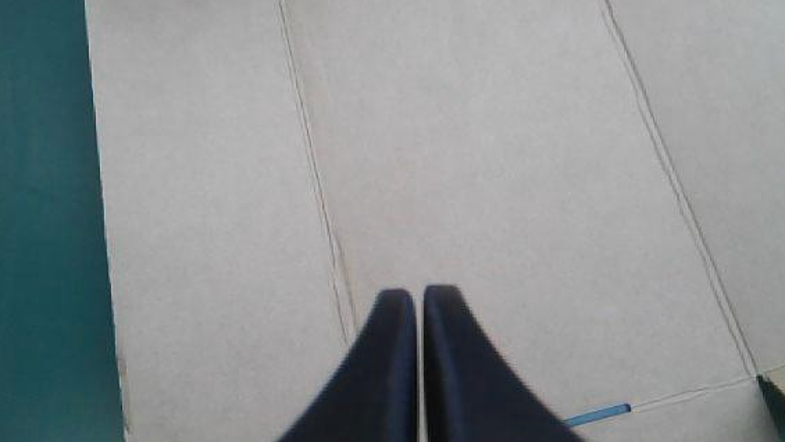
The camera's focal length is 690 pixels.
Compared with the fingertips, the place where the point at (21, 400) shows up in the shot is lower.
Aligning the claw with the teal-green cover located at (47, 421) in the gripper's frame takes 16.7 centimeters to the left and 15.4 centimeters down.
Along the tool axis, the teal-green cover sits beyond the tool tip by 15.5 centimeters.
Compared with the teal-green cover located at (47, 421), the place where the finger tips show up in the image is higher.
